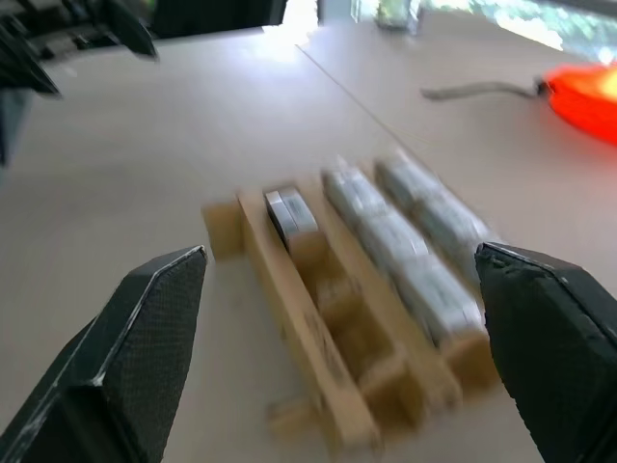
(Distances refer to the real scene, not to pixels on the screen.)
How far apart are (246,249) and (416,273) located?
0.119 metres

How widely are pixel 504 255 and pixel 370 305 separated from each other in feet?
0.390

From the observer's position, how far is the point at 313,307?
0.201m

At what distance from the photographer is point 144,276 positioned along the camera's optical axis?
0.075m

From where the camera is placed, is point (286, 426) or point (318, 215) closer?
point (286, 426)

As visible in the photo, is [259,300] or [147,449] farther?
[259,300]

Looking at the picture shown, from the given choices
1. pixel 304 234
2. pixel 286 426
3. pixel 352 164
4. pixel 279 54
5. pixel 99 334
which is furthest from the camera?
pixel 279 54

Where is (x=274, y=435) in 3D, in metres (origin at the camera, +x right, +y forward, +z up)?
(-0.014, 0.180, -0.098)

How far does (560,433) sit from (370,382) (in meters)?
0.110

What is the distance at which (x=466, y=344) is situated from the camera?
18.1 centimetres

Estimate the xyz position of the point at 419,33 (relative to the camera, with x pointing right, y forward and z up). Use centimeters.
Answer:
(19.7, 64.4, 33.5)

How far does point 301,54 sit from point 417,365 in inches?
21.25

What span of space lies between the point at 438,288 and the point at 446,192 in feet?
0.304

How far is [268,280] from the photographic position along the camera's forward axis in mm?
226

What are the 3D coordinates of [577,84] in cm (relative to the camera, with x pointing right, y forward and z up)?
(28.2, 38.8, 15.0)

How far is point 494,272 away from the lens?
90 millimetres

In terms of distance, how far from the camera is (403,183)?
0.878 feet

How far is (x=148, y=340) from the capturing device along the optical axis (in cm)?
6.8

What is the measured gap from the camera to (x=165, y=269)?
7.9cm

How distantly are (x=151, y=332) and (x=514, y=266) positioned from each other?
75 millimetres

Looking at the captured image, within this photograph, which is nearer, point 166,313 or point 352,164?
point 166,313

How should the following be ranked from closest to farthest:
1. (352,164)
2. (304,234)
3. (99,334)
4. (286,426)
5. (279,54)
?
(99,334), (286,426), (304,234), (352,164), (279,54)

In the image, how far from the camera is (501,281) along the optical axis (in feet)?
0.281
